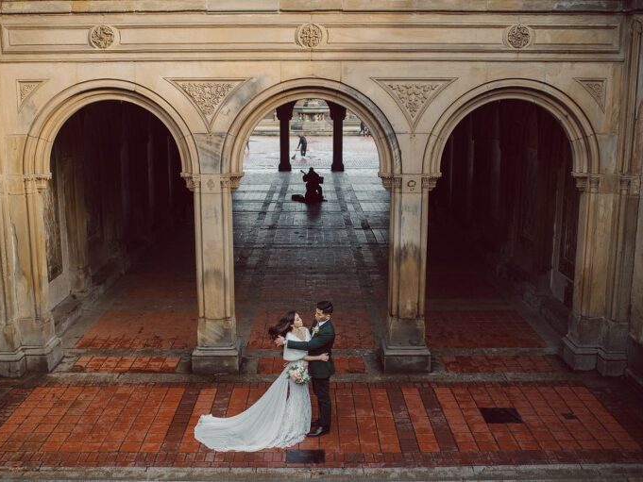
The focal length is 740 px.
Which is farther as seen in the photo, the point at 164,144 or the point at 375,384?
the point at 164,144

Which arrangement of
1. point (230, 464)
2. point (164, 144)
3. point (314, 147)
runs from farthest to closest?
point (314, 147)
point (164, 144)
point (230, 464)

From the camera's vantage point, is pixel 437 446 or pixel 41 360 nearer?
pixel 437 446

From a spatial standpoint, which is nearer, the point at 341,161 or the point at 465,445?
the point at 465,445

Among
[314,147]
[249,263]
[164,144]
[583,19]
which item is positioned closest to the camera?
[583,19]

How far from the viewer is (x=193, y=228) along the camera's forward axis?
1916cm

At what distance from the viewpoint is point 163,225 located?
18.3 m

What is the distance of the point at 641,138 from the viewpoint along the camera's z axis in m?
9.45

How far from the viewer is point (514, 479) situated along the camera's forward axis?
7478 mm

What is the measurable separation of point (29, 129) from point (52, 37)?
1192mm

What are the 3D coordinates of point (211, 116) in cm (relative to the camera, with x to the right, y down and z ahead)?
(-141, -159, 945)

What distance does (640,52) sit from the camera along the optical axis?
367 inches

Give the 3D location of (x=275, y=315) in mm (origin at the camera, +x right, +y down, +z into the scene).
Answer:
(-771, 1242, 12373)

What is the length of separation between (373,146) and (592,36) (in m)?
30.6

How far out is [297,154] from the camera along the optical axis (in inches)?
1455

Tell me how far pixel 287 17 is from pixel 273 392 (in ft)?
15.0

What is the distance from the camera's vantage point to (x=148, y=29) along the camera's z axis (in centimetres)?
921

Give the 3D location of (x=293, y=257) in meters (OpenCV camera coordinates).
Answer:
(-0.62, 0.35, 16.13)

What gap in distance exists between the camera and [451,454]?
795 centimetres

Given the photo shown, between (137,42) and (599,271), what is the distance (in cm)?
666

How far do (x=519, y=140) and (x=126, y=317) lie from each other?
7.69m

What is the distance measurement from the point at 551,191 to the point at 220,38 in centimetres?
612

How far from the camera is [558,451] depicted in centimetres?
801
